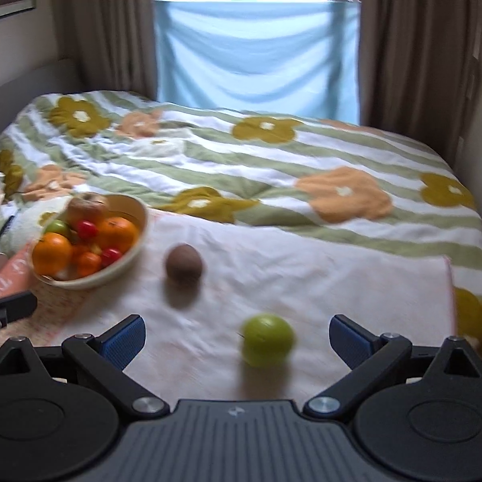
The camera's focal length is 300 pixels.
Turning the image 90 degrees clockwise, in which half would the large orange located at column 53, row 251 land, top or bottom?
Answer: top
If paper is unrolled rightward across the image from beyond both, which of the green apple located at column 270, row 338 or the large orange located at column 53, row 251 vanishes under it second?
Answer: the green apple
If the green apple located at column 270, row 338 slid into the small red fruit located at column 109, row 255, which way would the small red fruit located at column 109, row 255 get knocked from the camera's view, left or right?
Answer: left
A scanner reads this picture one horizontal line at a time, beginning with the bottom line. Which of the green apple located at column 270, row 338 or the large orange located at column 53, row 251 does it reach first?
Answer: the green apple
